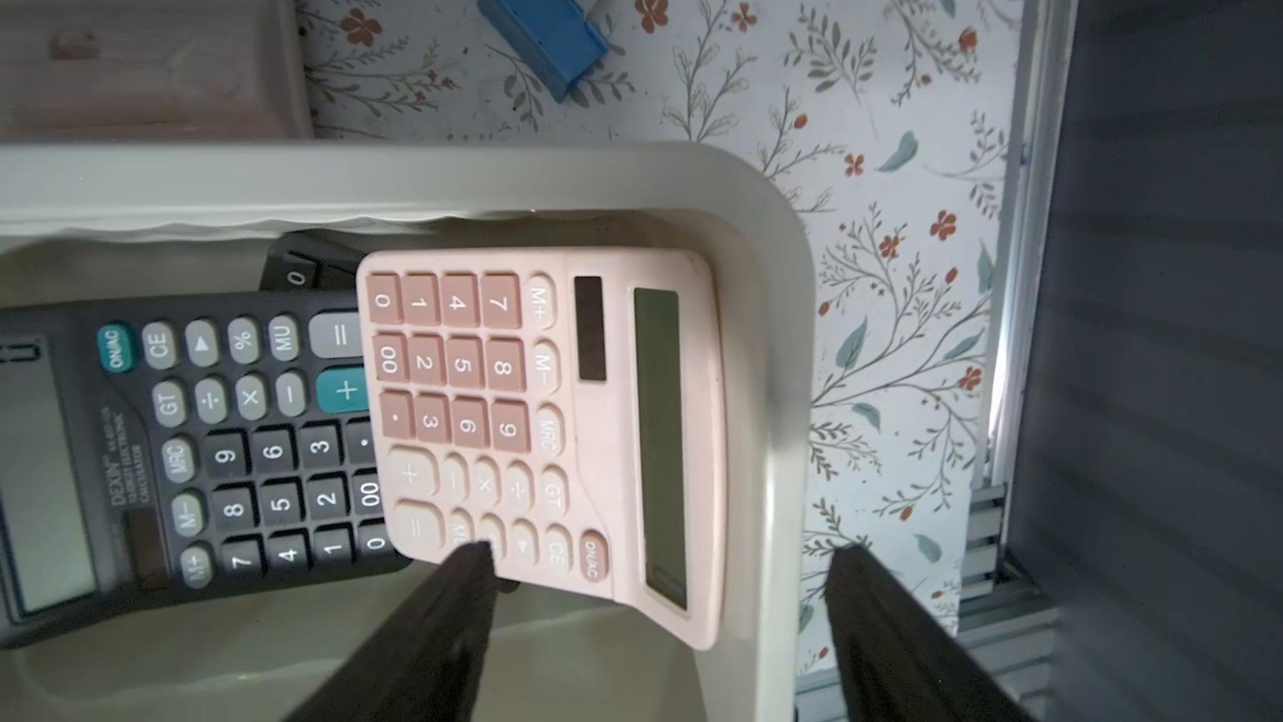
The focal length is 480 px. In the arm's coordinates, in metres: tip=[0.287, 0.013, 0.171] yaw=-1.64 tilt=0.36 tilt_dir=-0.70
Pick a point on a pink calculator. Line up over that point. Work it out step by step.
Pink calculator: pixel (546, 400)
Spot straight below the gripper: (626, 422)
Gap right in the picture ≈ -0.026 m
Gap up in the picture ≈ 0.002 m
Picture right, in the arm's axes = (cos(yaw), sin(yaw)) = (cos(-1.64), sin(-1.64)) = (-0.069, -0.998)
Picture up, in the arm's axes = (-sin(yaw), cos(yaw)) = (0.998, -0.069)
Move = gap right × picture right + gap up × picture up = -0.026 × (-0.069, -0.998) + 0.002 × (0.998, -0.069) = (0.004, 0.026) m
Goal = tip + move = (0.287, 0.013) + (0.004, 0.026) = (0.291, 0.039) m
Distance to move = √(0.004² + 0.026²) = 0.026 m
Lined up before the move (within 0.02 m)? 0.026 ≥ 0.02, so no
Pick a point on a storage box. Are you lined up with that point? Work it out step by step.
Storage box: pixel (136, 218)
Spot straight below the gripper: (626, 422)
Gap right in the picture ≈ -0.094 m
Gap up in the picture ≈ 0.063 m
Picture right, in the arm's axes = (cos(yaw), sin(yaw)) = (cos(-1.64), sin(-1.64)) = (-0.069, -0.998)
Picture up, in the arm's axes = (-sin(yaw), cos(yaw)) = (0.998, -0.069)
Move = gap right × picture right + gap up × picture up = -0.094 × (-0.069, -0.998) + 0.063 × (0.998, -0.069) = (0.069, 0.089) m
Goal = tip + move = (0.287, 0.013) + (0.069, 0.089) = (0.356, 0.102) m
Distance to move = √(0.069² + 0.089²) = 0.113 m
Lined up (within 0.02 m)? 0.113 ≥ 0.02, so no
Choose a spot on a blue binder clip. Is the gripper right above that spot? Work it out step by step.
Blue binder clip: pixel (527, 3)
Spot straight below the gripper: (626, 422)
Gap right in the picture ≈ -0.031 m
Gap up in the picture ≈ 0.143 m
Picture right, in the arm's axes = (cos(yaw), sin(yaw)) = (cos(-1.64), sin(-1.64)) = (-0.069, -0.998)
Picture up, in the arm's axes = (-sin(yaw), cos(yaw)) = (0.998, -0.069)
Move = gap right × picture right + gap up × picture up = -0.031 × (-0.069, -0.998) + 0.143 × (0.998, -0.069) = (0.145, 0.021) m
Goal = tip + move = (0.287, 0.013) + (0.145, 0.021) = (0.432, 0.034) m
Distance to move = √(0.145² + 0.021²) = 0.147 m
Lined up (within 0.02 m)? 0.147 ≥ 0.02, so no
